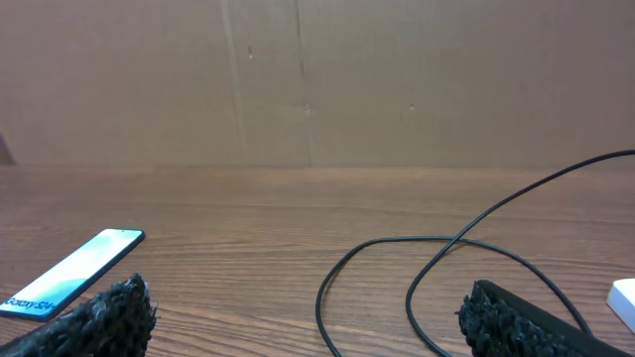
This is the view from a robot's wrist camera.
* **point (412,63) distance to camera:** 54.2 cm
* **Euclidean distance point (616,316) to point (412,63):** 42.0 cm
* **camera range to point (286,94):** 61.4 cm
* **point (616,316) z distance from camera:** 28.7 cm
